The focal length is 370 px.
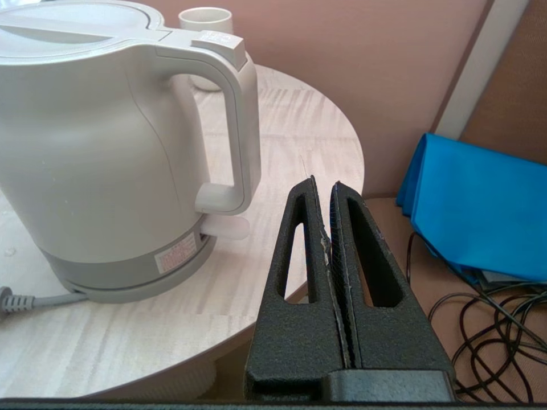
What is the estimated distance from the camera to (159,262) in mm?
275

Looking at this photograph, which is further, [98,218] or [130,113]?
[98,218]

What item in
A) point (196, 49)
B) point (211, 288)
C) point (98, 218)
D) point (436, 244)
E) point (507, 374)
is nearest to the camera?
point (196, 49)

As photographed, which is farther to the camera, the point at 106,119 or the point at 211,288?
the point at 211,288

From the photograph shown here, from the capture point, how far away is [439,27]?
62.9 cm

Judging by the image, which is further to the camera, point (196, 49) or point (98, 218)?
point (98, 218)

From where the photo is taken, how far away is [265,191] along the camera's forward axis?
38.9 cm

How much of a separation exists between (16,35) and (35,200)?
0.088 m

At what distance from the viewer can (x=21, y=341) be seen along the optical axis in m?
0.278

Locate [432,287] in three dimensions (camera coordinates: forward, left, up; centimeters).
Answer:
(63.5, -28.4, -14.7)

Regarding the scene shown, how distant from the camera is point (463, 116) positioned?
708mm

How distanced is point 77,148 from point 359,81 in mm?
614

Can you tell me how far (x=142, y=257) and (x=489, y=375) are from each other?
0.529 meters

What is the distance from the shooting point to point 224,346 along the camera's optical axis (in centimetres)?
27.4

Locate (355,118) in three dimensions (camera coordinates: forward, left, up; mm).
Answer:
(764, -175, 184)

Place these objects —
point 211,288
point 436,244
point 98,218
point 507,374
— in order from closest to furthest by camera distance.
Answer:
point 98,218, point 211,288, point 507,374, point 436,244

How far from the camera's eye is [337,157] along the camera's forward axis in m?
0.430

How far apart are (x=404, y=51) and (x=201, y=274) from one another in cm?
57.6

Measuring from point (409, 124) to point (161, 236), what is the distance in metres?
0.655

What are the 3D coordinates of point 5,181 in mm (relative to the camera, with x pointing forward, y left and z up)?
(216, 151, 13)

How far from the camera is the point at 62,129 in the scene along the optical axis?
0.193 metres

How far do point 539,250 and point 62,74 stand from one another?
2.362 ft

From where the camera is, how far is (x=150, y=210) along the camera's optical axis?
24.0 cm
